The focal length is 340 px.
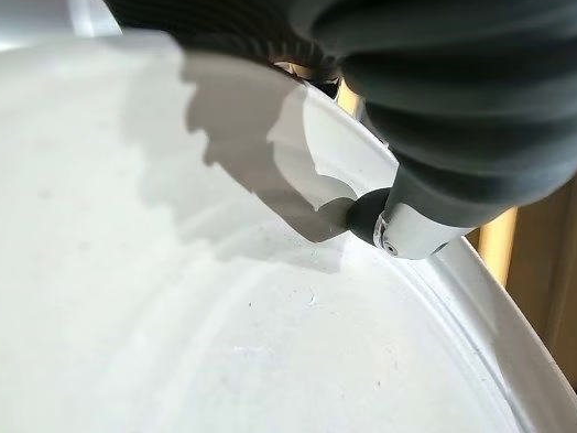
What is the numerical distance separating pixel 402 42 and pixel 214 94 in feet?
0.231

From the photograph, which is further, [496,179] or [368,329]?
[368,329]

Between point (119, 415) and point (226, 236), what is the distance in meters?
0.054

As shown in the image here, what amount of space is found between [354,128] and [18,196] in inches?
4.37

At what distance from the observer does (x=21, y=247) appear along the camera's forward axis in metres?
0.075

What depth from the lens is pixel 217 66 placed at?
111 mm

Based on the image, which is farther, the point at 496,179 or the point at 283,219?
the point at 283,219

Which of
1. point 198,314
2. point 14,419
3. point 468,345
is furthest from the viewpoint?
point 468,345

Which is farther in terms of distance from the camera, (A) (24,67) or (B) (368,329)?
(B) (368,329)

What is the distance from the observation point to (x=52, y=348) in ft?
0.235

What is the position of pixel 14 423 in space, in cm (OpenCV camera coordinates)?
(-5.3, 4.0, 6.3)

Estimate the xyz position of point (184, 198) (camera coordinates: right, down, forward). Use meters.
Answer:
(-0.031, -0.005, 0.103)

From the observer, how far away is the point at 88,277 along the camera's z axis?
0.081 metres

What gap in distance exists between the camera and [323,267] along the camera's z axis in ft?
0.406

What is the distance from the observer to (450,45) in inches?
2.05

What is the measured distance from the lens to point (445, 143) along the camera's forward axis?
0.063 metres

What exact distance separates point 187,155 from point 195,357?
59 mm

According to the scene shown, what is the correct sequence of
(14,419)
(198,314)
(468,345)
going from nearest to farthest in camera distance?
(14,419) → (198,314) → (468,345)

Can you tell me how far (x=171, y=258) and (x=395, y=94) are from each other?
70 millimetres

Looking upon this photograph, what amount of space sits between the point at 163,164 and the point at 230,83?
0.036m

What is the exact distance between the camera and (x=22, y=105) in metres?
0.081

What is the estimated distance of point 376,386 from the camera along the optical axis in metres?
0.117

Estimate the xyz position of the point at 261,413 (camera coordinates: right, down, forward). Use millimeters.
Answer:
(-7, 53, 90)
